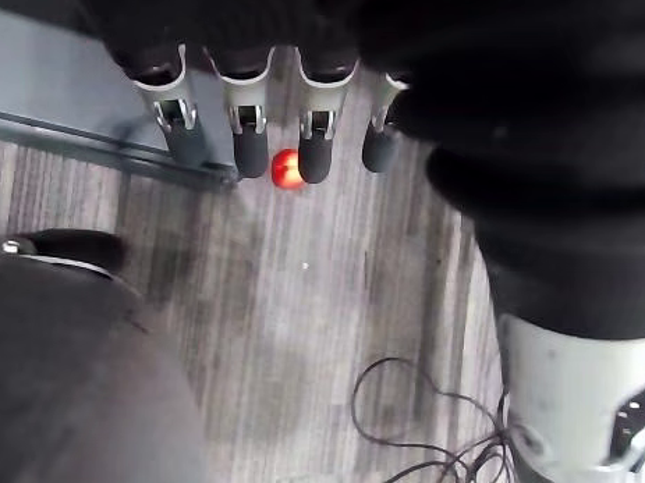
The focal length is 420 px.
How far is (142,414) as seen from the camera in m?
0.136

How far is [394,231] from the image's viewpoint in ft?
2.479

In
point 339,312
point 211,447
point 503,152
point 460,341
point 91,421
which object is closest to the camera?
point 503,152

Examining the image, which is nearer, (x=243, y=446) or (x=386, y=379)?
(x=243, y=446)

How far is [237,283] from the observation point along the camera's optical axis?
0.645 m

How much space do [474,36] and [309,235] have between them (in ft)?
2.093

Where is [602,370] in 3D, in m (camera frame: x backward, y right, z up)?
(-0.090, 0.058, -0.027)

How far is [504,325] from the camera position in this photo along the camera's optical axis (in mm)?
99

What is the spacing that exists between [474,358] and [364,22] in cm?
84.7

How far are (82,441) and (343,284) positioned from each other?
0.612 m

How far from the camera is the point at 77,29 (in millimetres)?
468

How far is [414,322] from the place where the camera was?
30.28 inches

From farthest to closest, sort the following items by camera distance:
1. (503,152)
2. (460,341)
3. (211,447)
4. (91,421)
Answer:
(460,341)
(211,447)
(91,421)
(503,152)

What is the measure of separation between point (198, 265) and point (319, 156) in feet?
1.567

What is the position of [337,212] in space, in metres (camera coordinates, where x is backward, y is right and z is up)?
(-0.714, 0.025, 0.048)

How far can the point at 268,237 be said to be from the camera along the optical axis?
667 mm

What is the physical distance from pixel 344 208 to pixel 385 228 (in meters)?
0.085

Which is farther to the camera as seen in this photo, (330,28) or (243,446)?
(243,446)

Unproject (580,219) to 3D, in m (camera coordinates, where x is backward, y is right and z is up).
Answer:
(-0.065, 0.038, 0.003)

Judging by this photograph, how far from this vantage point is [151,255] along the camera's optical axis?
1.958 ft

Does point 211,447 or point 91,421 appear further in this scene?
point 211,447

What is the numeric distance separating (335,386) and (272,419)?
119 mm

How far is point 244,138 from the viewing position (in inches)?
6.71
